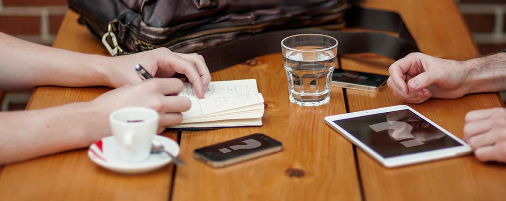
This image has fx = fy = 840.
**Which item takes up more length in the real world, the white tablet or the smartphone seen at [238, 150]?**
The white tablet.

**What would you say the width of the glass of water seen at [309, 67] is?**
0.07 metres.

**Is it the glass of water seen at [309, 67] or the saucer that's farther from the camera?**
The glass of water.

